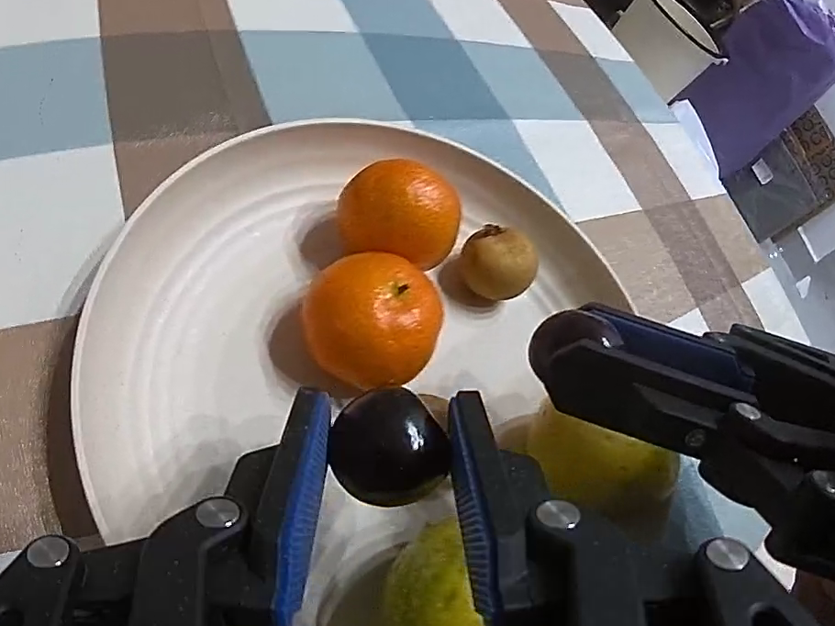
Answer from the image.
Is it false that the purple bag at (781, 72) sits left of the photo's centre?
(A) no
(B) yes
B

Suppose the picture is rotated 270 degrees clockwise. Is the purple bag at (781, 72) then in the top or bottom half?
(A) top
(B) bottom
A

